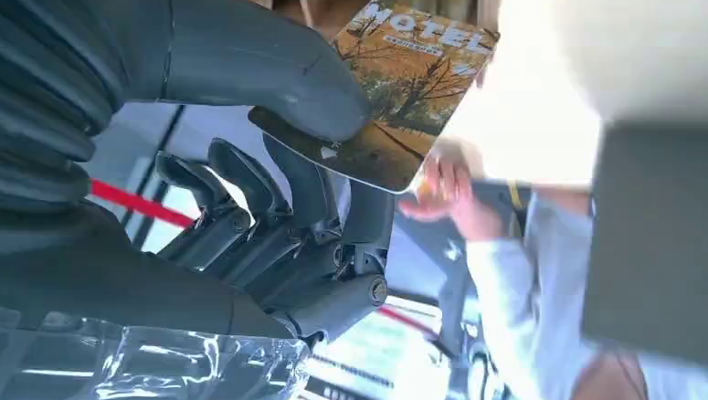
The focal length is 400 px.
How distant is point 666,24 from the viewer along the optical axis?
301 mm

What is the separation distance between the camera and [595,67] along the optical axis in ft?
1.181

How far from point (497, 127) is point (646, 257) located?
238 millimetres

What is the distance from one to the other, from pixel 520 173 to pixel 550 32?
11.39 inches

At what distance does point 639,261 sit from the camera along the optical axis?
0.310 metres

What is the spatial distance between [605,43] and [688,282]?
20.3 cm

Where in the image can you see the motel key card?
[404,98]

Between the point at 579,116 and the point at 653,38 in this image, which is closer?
the point at 653,38

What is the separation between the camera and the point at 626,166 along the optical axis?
0.381 m

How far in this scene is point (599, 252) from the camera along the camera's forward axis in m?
0.327

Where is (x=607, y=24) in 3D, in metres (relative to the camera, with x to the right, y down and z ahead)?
(0.204, -0.142, 0.316)

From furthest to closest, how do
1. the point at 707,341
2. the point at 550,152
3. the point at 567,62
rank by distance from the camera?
the point at 550,152, the point at 567,62, the point at 707,341

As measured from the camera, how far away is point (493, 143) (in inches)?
21.16

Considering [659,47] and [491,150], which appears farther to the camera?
[491,150]

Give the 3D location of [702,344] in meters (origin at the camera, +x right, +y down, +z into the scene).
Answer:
(0.232, 0.096, 0.255)

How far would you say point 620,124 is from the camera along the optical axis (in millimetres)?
421

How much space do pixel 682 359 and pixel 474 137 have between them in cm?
34.4

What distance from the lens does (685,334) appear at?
0.860 feet
